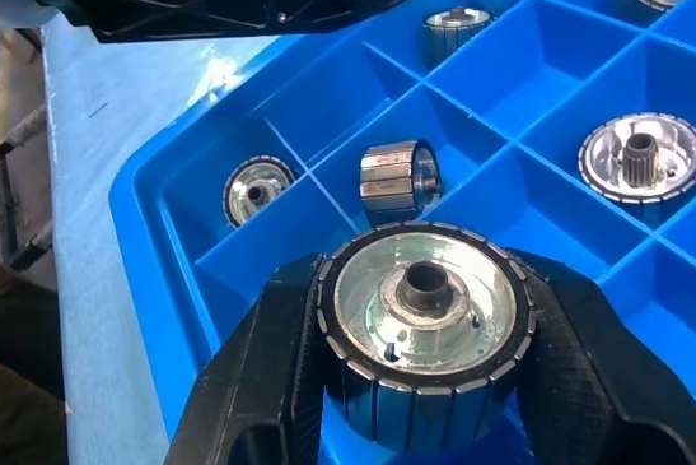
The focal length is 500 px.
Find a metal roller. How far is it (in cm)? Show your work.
Pixel: (425, 314)
Endpoints: (413, 223), (444, 449)
Size in pixels = sqrt((444 - 413)**2 + (449 - 223)**2) = 228 px
True size ~ 3.9 cm
Distance from the camera = focal length * true size / size in pixels = 500 * 3.9 / 228 = 8.6 cm
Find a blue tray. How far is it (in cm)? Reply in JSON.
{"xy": [569, 59], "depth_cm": 19.8}
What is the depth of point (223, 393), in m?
0.063
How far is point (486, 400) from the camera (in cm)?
7.3
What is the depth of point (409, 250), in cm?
9.0
